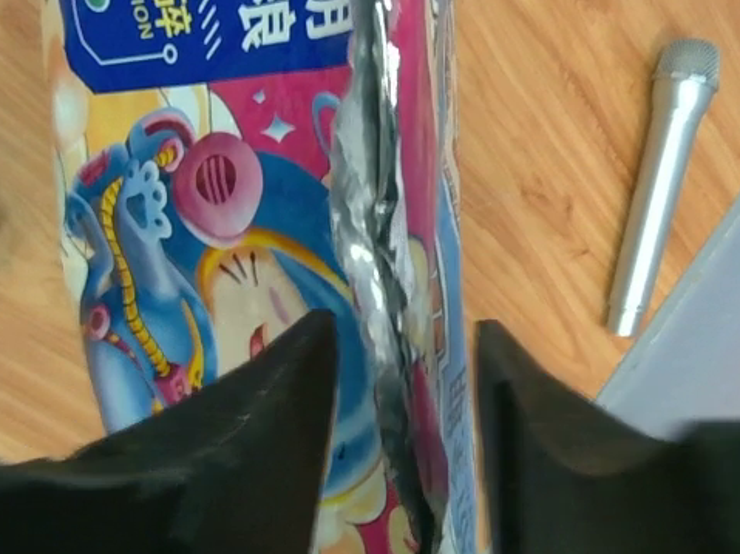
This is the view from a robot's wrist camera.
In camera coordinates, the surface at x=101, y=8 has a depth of 19.8 centimeters.
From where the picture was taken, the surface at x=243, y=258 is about 18.7 centimeters away.
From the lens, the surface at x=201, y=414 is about 8.6 centimeters away.
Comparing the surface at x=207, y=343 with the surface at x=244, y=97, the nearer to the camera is the surface at x=244, y=97.
